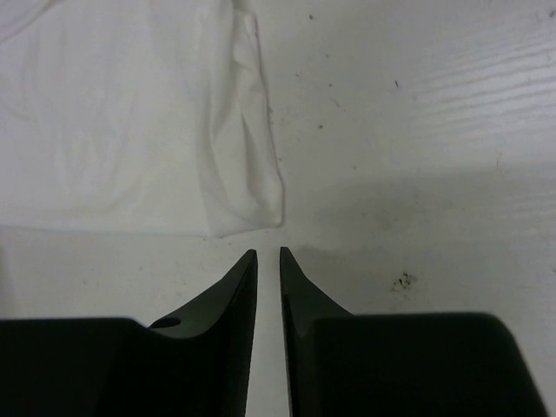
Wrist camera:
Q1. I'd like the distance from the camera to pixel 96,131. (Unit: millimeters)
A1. 230 millimeters

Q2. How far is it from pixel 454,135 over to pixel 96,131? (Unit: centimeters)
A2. 22 centimeters

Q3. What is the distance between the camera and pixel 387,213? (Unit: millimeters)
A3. 140 millimeters

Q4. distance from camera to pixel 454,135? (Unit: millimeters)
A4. 124 millimeters

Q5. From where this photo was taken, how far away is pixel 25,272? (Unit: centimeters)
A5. 31 centimeters

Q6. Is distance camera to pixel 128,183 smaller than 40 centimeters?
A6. yep

